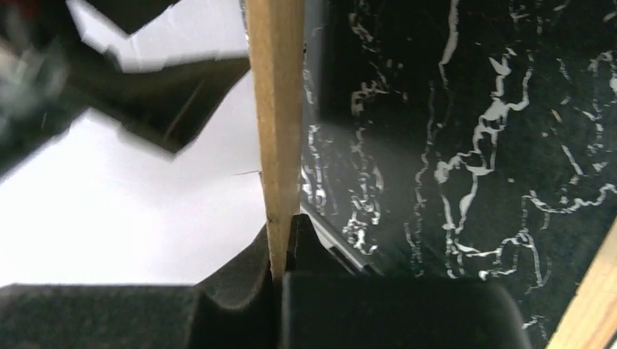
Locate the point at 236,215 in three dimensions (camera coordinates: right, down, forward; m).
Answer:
(-0.137, 0.078, 0.713)

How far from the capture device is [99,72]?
187 millimetres

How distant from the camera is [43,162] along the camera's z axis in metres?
0.497

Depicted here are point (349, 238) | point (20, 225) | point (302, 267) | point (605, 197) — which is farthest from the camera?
point (20, 225)

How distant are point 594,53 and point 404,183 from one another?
180mm

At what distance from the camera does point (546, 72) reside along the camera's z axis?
18.8cm

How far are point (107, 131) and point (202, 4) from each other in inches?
8.64

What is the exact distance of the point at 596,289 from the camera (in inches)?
7.45

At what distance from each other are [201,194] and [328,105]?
0.348 m

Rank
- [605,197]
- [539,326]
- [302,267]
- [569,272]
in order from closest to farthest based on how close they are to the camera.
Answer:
[302,267]
[605,197]
[569,272]
[539,326]

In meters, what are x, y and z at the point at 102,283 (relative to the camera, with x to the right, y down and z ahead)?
(-0.347, 0.184, 0.624)

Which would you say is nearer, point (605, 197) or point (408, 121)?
point (605, 197)

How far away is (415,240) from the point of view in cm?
35.1

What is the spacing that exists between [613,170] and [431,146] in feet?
0.387

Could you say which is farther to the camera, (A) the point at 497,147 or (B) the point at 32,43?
(A) the point at 497,147

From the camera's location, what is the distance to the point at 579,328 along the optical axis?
20.7 cm

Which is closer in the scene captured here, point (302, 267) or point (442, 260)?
point (302, 267)

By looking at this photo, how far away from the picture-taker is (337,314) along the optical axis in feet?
0.103

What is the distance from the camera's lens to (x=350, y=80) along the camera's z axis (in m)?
0.340

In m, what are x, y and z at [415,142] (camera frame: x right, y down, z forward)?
(0.084, -0.025, 0.296)

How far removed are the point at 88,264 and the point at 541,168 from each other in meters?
0.639

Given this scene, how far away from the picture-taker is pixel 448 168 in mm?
274

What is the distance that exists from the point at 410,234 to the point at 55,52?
0.304 m
